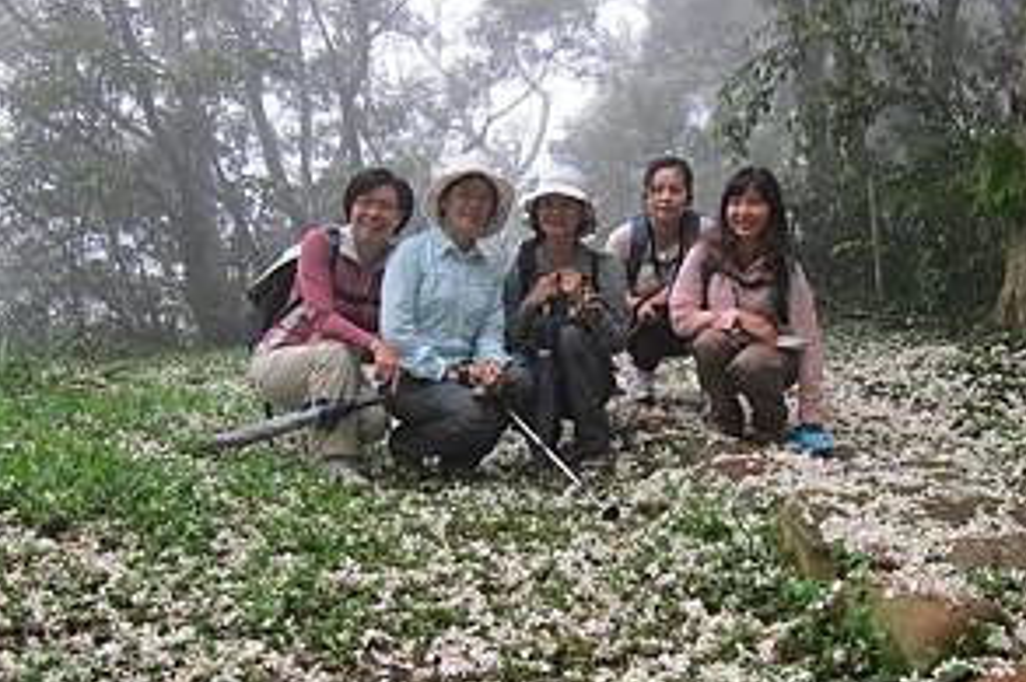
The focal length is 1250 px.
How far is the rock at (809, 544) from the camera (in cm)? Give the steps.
Opposite edges: (780, 506), (832, 577)
Physical size ~ 34.4 cm
Size in the image = sqrt((832 - 780)**2 + (577 - 506)**2) = 88 px
Distance from the camera = focal length * physical size / size in the image = 1250 * 34.4 / 88 = 488.6 cm
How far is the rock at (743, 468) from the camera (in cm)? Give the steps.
Opposite edges: (710, 466), (768, 466)
Physical size ~ 29.6 cm
Size in the image = 768 - 710 = 58 px
Distance from the camera = focal length * physical size / size in the image = 1250 * 29.6 / 58 = 637.9 cm
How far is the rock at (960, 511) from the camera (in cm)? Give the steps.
Opposite edges: (923, 505), (997, 504)
Physical size ~ 33.0 cm
Size in the image = sqrt((997 - 923)**2 + (505 - 504)**2) = 74 px
Distance from the camera = focal length * physical size / size in the image = 1250 * 33.0 / 74 = 557.4 cm
